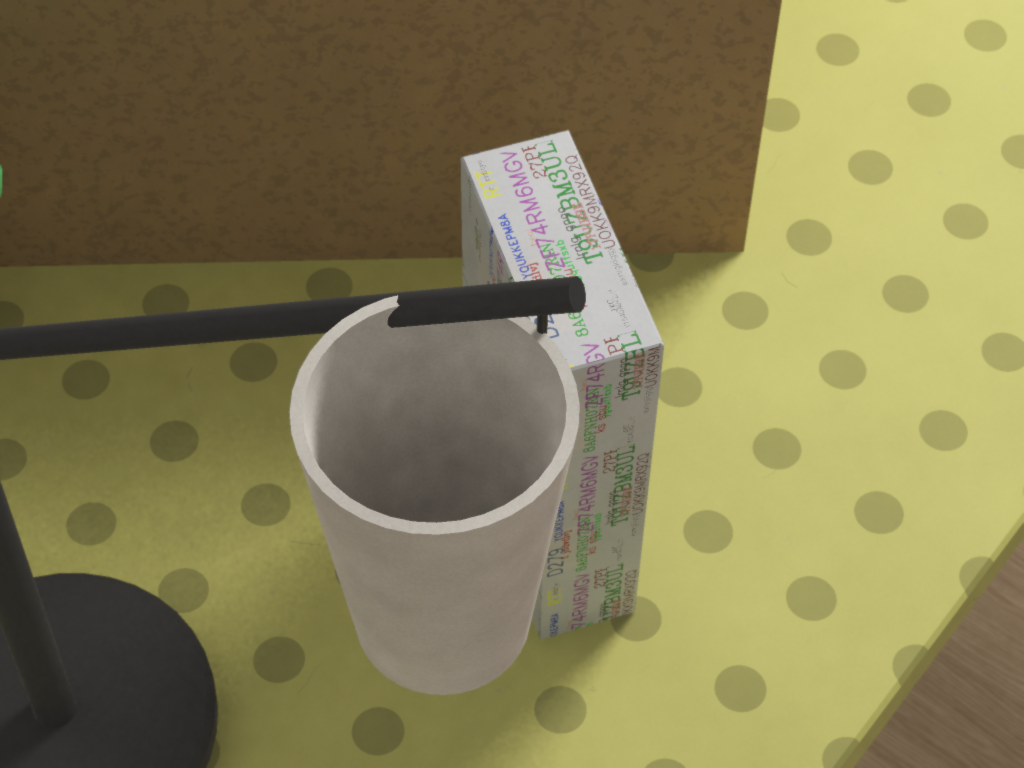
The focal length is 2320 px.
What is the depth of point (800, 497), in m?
0.878
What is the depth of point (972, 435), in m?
0.894
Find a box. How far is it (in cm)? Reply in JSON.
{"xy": [605, 350], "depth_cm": 70.4}
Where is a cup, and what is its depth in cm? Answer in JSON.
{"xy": [436, 462], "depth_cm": 59.8}
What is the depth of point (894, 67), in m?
0.997
